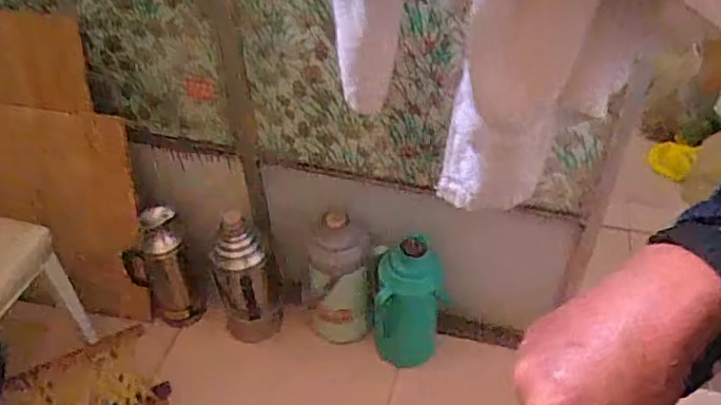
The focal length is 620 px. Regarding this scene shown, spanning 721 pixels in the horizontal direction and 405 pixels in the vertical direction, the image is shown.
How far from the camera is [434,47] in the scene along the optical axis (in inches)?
45.32

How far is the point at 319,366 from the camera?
160.7 cm

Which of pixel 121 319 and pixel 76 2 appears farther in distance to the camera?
pixel 121 319

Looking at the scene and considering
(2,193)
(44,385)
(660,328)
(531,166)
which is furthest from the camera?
(2,193)

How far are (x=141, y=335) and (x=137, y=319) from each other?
0.178ft

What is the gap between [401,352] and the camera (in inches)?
61.71

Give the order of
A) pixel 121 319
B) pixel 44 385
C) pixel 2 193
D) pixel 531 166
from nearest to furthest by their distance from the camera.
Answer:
pixel 531 166, pixel 44 385, pixel 2 193, pixel 121 319

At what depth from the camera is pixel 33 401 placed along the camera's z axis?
120.4cm

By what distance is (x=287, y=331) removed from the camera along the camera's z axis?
5.157 feet

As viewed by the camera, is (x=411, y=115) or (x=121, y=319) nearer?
(x=411, y=115)

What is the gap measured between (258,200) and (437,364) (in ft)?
2.102

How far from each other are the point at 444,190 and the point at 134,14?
34.37 inches

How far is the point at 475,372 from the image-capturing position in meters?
1.640

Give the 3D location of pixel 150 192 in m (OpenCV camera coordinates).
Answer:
(-0.482, -0.023, 1.418)

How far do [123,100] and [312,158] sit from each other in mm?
428

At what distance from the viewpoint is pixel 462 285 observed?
1.532 m

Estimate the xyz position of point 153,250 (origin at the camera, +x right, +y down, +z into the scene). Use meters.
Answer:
(-0.491, 0.114, 1.470)

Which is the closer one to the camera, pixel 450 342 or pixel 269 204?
pixel 269 204

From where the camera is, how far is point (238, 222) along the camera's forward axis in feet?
4.691

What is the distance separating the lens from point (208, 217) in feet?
4.756

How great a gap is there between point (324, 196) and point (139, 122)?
0.442m

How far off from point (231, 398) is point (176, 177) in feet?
1.821

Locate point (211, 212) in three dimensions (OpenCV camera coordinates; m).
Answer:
(-0.349, 0.023, 1.448)
